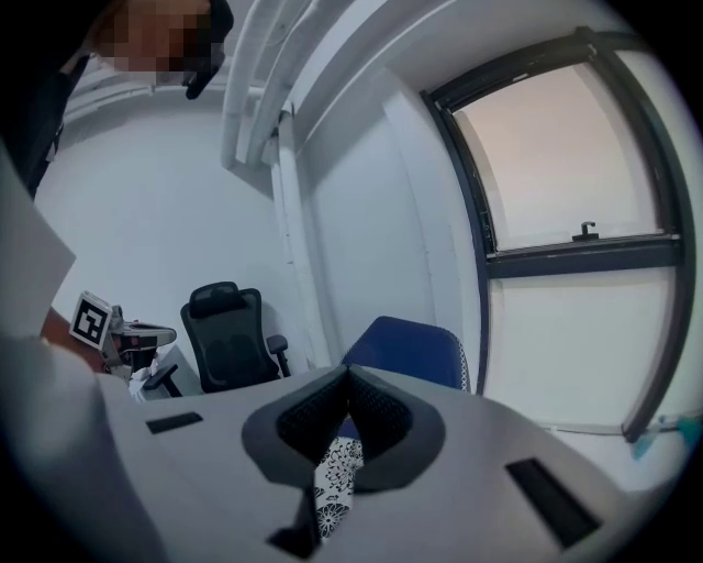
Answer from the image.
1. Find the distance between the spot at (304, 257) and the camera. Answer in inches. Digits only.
31
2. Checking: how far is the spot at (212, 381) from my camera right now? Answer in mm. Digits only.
679
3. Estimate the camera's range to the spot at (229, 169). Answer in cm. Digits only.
90
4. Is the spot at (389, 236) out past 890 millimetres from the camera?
no
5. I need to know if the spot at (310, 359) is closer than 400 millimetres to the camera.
no
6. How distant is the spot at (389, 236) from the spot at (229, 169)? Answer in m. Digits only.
1.27
